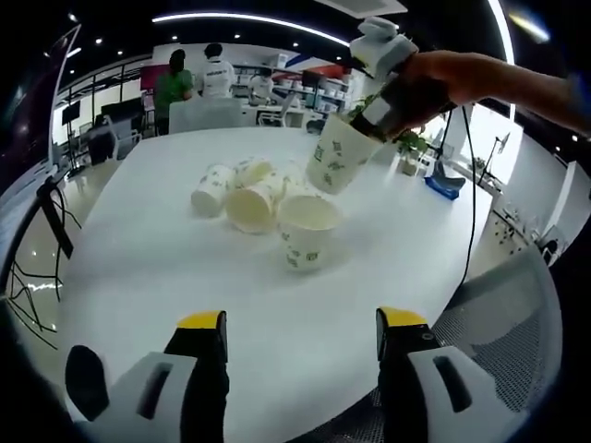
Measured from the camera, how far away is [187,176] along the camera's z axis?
0.433 metres

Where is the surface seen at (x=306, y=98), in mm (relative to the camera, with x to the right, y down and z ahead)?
(141, -2935, 4051)

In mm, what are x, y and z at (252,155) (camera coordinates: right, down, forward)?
(-157, -214, 608)

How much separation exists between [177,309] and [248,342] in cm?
9.2

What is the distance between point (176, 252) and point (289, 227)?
0.583 feet

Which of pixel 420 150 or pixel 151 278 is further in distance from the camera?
pixel 420 150

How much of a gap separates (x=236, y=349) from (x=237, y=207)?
0.650 ft

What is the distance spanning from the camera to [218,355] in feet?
0.210

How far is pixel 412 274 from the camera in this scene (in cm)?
27.7

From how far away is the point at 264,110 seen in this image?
258.6 centimetres

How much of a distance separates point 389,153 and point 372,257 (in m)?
0.687

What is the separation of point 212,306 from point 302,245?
0.416 ft

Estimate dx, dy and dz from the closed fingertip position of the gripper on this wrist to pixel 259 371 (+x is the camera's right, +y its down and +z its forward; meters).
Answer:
(-0.036, 0.096, 0.020)

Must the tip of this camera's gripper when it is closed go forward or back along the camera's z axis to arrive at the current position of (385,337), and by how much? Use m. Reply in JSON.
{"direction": "back", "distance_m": 0.053}

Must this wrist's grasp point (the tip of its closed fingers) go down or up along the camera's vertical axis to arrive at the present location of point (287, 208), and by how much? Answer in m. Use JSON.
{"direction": "up", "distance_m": 0.064}

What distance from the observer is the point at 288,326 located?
191 mm

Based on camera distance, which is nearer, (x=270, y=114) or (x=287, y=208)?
(x=287, y=208)

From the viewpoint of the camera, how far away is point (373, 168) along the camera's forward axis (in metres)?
0.711

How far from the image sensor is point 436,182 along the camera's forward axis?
2.213 ft

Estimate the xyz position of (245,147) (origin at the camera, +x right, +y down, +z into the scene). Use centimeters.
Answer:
(-20.8, -27.6, 68.3)

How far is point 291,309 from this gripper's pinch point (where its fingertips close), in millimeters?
101

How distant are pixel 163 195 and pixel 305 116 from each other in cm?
312.8

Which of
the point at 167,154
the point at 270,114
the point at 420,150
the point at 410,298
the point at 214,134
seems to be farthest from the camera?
the point at 270,114

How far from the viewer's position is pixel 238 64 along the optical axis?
3548 mm

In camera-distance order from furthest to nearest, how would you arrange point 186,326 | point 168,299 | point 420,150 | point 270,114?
point 270,114 → point 420,150 → point 168,299 → point 186,326

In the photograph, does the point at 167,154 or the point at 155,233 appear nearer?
the point at 155,233

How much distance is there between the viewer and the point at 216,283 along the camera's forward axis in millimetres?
219
